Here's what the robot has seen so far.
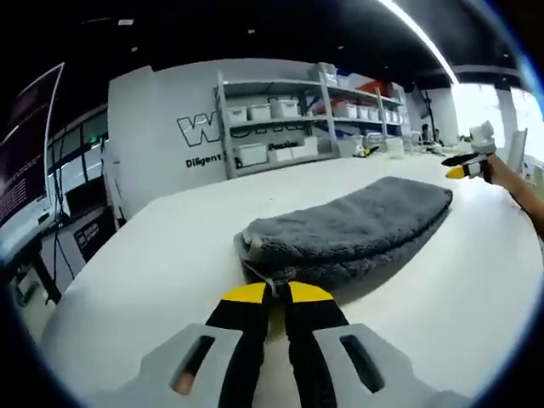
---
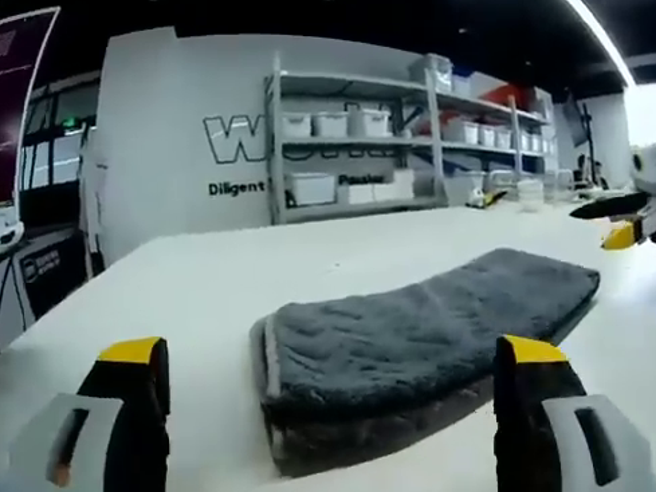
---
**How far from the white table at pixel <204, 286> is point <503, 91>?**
~5242 millimeters.

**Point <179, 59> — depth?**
~2022 millimeters.

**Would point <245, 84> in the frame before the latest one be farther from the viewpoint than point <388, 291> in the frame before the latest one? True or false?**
True.

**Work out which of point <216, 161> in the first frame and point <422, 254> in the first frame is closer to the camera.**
Point <422, 254> in the first frame.

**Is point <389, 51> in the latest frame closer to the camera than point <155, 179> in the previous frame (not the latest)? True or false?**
False.

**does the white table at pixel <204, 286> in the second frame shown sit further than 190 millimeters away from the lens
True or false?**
True.

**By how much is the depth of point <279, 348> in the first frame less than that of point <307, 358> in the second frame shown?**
85 millimeters.

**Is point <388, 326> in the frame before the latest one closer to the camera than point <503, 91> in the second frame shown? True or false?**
True.

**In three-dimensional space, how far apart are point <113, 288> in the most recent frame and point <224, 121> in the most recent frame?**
~2408 millimeters.

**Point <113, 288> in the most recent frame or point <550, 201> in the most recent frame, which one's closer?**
Point <113, 288> in the most recent frame.

